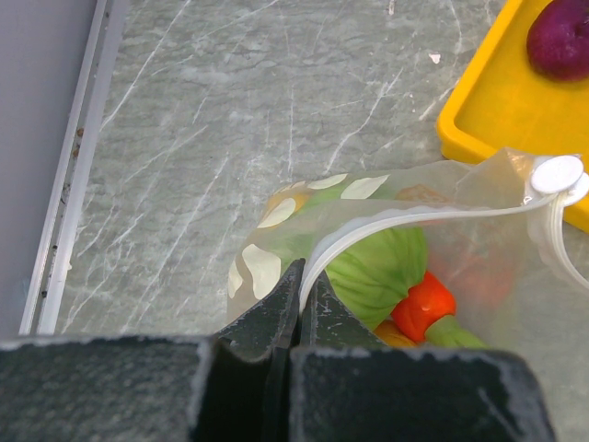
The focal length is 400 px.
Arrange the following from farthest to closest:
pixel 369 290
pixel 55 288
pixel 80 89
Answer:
1. pixel 80 89
2. pixel 55 288
3. pixel 369 290

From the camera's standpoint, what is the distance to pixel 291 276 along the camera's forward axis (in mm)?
123

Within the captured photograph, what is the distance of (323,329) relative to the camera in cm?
8.4

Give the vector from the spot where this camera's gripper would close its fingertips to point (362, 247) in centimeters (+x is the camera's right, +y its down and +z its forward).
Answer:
(2.7, -0.6, 4.3)

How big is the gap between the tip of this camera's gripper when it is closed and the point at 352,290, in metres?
0.052

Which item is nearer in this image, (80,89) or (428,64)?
(428,64)

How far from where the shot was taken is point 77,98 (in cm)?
43.3

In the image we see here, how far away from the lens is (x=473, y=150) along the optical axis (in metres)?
0.293

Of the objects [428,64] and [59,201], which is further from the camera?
[59,201]

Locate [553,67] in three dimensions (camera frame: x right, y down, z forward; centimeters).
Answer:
(23.1, -13.7, 33.5)

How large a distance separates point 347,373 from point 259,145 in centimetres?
36.0

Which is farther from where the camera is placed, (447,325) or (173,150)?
(173,150)

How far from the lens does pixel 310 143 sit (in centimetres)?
37.5

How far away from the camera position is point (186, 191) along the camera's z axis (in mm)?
377

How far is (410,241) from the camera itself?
0.682ft

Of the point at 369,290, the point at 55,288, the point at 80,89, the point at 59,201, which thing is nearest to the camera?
the point at 369,290

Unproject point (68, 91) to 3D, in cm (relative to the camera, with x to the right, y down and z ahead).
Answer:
(-23.8, -13.7, 43.8)

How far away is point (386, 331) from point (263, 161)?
193 millimetres

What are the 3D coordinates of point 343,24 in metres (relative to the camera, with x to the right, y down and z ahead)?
(0.051, -0.200, 0.400)

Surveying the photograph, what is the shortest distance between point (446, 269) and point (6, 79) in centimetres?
40.9

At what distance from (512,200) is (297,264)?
8.2cm

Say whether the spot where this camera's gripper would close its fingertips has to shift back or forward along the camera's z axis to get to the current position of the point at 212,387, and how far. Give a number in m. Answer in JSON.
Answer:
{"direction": "back", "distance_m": 0.113}

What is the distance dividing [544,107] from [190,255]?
0.356 m

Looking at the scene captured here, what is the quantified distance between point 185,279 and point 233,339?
0.294 meters

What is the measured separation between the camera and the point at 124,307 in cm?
35.9

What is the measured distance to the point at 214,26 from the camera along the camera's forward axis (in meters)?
0.416

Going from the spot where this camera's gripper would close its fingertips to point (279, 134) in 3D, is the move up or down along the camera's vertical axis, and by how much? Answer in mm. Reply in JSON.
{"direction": "up", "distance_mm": 100}
